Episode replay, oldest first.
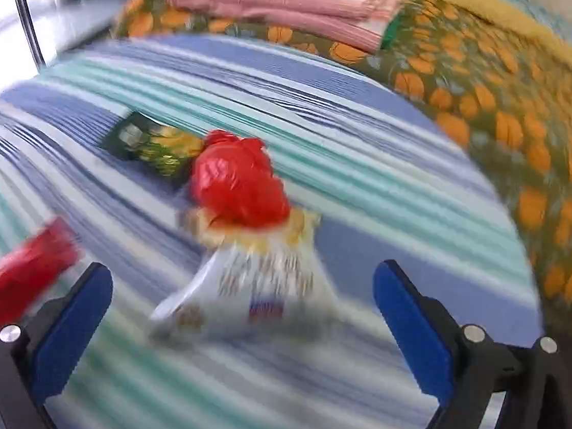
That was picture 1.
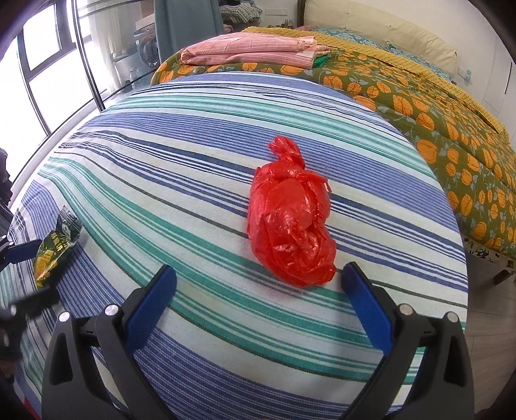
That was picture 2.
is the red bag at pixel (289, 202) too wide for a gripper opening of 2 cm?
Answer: Yes.
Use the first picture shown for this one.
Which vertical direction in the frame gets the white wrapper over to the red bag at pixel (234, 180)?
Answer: Up.
